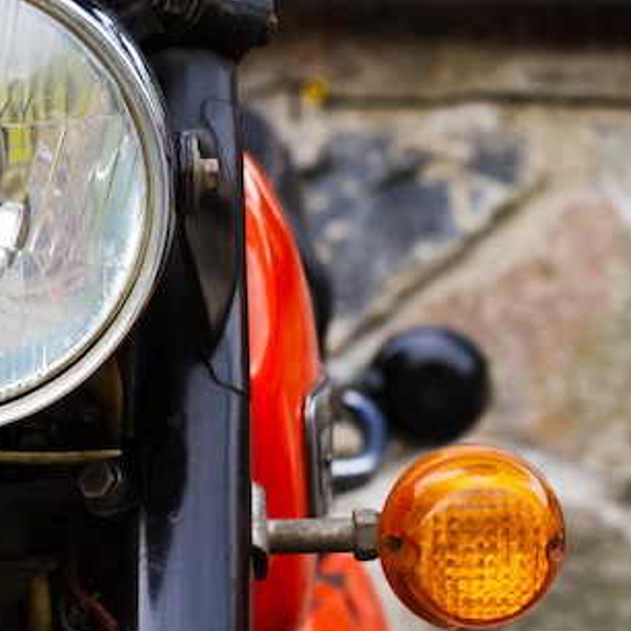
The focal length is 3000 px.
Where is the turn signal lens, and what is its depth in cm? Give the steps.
Pixel: (471, 537)
Edges: (386, 578), (555, 495)
Span in pixels = √((555 - 386)² + (578 - 495)²) = 188 px
Actual span ≈ 6.9 cm
Depth = focal length · actual span / span in pixels = 3000 · 6.9 / 188 = 110.1 cm
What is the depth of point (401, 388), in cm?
167.9
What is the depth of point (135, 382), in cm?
108.3
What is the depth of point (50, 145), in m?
1.032
